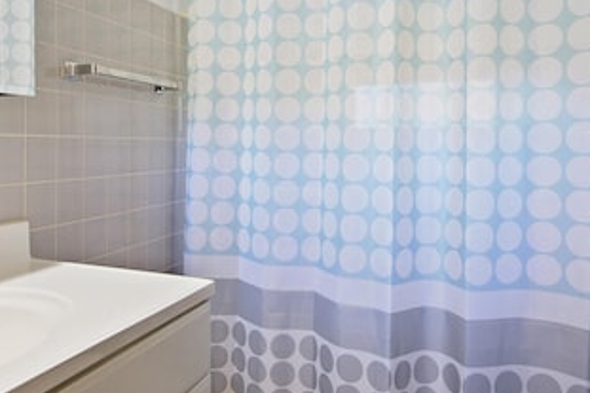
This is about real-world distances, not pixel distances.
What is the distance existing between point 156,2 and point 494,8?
967mm

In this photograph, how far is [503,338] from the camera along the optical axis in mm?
1521

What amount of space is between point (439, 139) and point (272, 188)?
0.50 metres

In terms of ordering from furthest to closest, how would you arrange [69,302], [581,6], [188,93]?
[188,93]
[581,6]
[69,302]

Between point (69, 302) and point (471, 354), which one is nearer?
point (69, 302)

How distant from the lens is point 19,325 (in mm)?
807

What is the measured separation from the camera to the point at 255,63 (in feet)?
5.24

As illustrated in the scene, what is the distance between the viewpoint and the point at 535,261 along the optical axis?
1474mm

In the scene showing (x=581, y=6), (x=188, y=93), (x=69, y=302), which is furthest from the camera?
(x=188, y=93)

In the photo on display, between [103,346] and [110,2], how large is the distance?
1.02m

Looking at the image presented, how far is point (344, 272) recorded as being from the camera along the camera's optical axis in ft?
5.07

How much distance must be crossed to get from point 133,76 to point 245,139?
0.45m

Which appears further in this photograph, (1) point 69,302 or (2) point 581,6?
(2) point 581,6

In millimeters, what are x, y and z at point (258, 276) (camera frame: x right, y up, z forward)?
(-127, -244, 1657)

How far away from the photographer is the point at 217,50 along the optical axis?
163 centimetres

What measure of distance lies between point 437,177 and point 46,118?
3.40 feet

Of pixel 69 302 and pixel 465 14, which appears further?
pixel 465 14

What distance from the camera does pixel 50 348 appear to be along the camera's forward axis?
62cm

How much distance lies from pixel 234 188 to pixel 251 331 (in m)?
0.45

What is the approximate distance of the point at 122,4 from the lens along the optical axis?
137 cm

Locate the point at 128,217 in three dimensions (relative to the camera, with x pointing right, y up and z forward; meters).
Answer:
(-0.49, -0.06, 1.45)

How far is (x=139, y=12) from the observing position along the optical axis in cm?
145

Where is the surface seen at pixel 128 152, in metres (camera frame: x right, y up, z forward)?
(-0.49, 0.13, 1.44)
